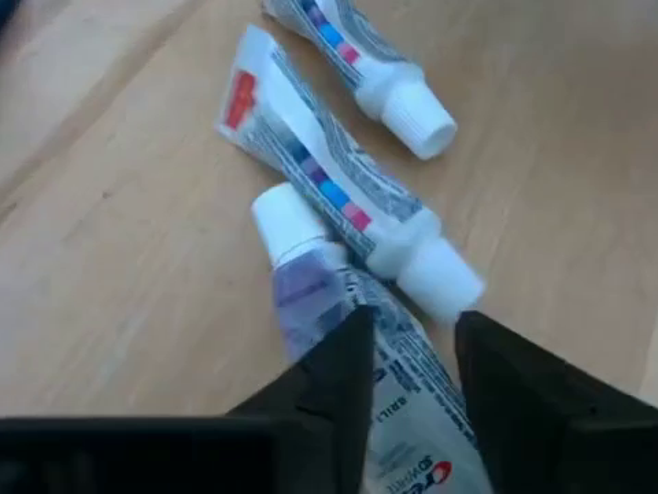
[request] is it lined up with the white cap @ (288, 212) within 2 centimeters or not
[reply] No
